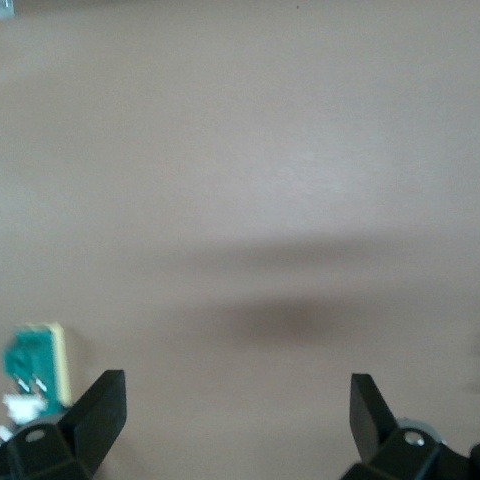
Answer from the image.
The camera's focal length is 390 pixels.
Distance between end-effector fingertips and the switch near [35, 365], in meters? The switch near [35, 365] sits 0.367 metres from the gripper's fingertips.
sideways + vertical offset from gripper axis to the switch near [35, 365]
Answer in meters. To line the gripper up with the switch near [35, 365] in its own frame, it should move 0.244 metres left and 0.107 metres down.
